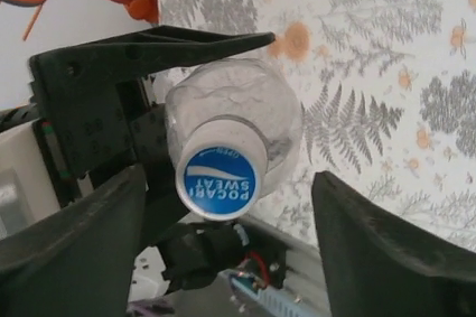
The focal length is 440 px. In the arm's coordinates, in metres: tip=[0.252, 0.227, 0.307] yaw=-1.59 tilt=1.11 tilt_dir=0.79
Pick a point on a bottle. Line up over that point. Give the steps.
Bottle: at (234, 124)
Where the gripper would land: (227, 176)
Gap right in the image ≈ -0.007 m
Gap up in the image ≈ 0.016 m
Image right, in the arm's axes = (cos(yaw), sin(yaw)) = (cos(-1.59), sin(-1.59)) = (-0.019, -1.000)
Image up, in the arm's axes = (-sin(yaw), cos(yaw)) = (1.000, -0.019)
Move = gap right · image right + gap up · image up = -0.007 · (-0.019, -1.000) + 0.016 · (1.000, -0.019) = (0.016, 0.007) m
New position = tip + move = (0.252, 0.227) + (0.016, 0.007) = (0.268, 0.234) m
Distance to move = √(0.016² + 0.007²) = 0.017 m
Lined up already (within 0.02 m)? 0.017 < 0.02, so yes
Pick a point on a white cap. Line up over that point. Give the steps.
White cap: at (222, 166)
Where the gripper would land: (227, 176)
Gap right in the image ≈ 0.004 m
Gap up in the image ≈ 0.005 m
Image right, in the arm's axes = (cos(yaw), sin(yaw)) = (cos(-1.59), sin(-1.59)) = (-0.019, -1.000)
Image up, in the arm's axes = (-sin(yaw), cos(yaw)) = (1.000, -0.019)
Move = gap right · image right + gap up · image up = 0.004 · (-0.019, -1.000) + 0.005 · (1.000, -0.019) = (0.005, -0.004) m
New position = tip + move = (0.252, 0.227) + (0.005, -0.004) = (0.257, 0.223) m
Distance to move = √(0.005² + (-0.004)²) = 0.006 m
Lined up already (within 0.02 m)? 0.006 < 0.02, so yes
